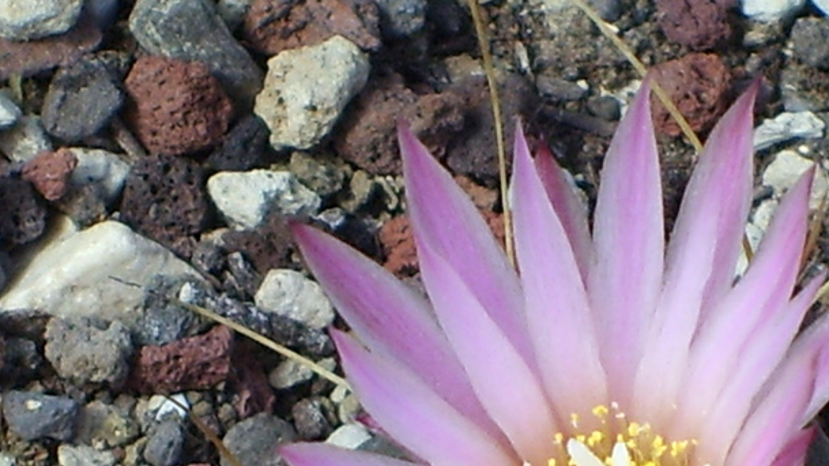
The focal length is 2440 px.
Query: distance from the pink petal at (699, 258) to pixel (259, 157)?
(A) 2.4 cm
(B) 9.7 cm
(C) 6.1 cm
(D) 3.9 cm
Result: (B)
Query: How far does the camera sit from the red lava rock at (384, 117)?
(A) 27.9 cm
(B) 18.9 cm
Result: (A)
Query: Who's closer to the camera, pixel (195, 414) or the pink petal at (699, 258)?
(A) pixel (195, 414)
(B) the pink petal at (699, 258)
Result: (B)
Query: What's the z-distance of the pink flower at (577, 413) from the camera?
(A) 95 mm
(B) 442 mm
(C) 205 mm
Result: (C)
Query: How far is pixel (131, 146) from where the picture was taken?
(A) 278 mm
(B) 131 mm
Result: (A)
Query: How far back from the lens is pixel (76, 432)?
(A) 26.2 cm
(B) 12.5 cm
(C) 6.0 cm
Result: (A)
